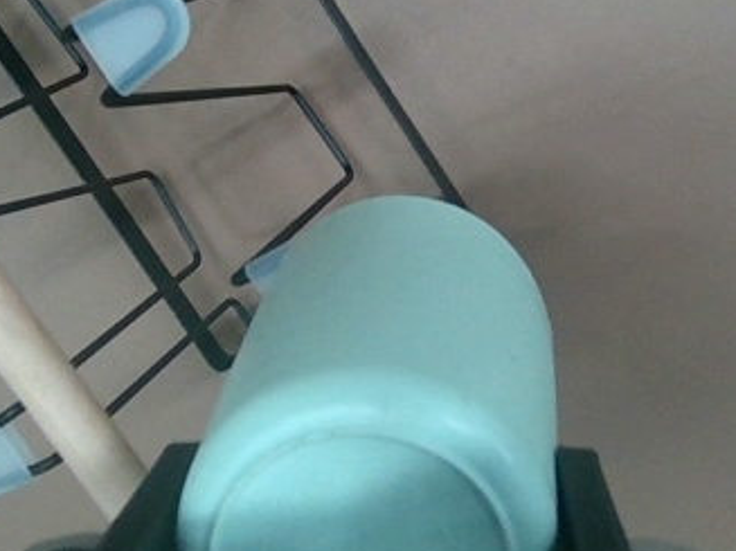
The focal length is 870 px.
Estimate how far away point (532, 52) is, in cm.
33.6
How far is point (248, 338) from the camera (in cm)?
15.5
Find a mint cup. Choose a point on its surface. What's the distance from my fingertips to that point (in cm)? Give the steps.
Where the fingertips would meet: pixel (387, 489), depth ≈ 16.4 cm
Mint cup: pixel (365, 511), depth ≈ 12.2 cm
Ahead = object depth − fingertip depth = 12.2 − 16.4 = -4.2 cm
Right of the fingertips ≈ 0.0 cm
Down from the fingertips ≈ -1.2 cm
Total distance = √(ahead² + right² + down²) = √((-4.2)² + 0.0² + (-1.2)²) = 4.4 cm
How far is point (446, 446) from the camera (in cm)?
12.0
